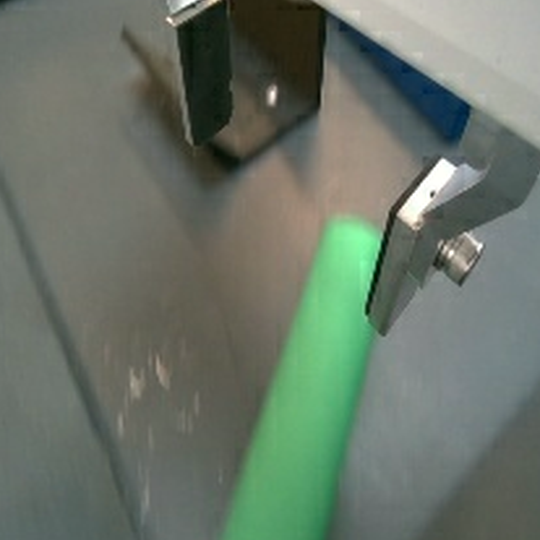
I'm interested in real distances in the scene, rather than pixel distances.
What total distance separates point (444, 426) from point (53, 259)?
0.251 m

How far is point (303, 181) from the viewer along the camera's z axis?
0.965 feet

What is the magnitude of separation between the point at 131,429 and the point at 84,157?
0.172 metres

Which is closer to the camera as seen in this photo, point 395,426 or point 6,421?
point 6,421

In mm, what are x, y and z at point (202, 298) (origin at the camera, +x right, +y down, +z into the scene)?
(-42, 13, 252)

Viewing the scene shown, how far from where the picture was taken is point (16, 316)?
0.221 metres

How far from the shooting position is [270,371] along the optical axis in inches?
9.05

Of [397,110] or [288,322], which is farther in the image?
[397,110]

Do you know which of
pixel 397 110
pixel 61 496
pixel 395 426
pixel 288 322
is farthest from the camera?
pixel 397 110

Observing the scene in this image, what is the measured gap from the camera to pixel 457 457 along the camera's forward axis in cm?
20.6

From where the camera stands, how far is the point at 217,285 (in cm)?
25.6

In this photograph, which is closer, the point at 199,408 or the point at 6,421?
the point at 6,421

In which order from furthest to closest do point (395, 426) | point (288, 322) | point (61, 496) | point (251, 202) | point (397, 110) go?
point (397, 110) → point (251, 202) → point (288, 322) → point (395, 426) → point (61, 496)

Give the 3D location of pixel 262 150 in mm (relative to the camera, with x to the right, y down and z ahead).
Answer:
(-6, -67, 307)

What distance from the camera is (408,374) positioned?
227 mm

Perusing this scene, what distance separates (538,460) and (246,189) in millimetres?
207

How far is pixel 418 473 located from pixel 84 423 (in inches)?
6.71

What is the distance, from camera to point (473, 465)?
0.668 feet

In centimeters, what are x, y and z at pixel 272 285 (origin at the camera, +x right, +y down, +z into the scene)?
(0.2, 0.7, 25.5)

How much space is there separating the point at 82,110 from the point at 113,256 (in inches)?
4.88

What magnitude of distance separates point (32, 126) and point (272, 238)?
0.696 feet

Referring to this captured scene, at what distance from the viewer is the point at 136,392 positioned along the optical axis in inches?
8.89

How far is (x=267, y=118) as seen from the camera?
1.027 ft
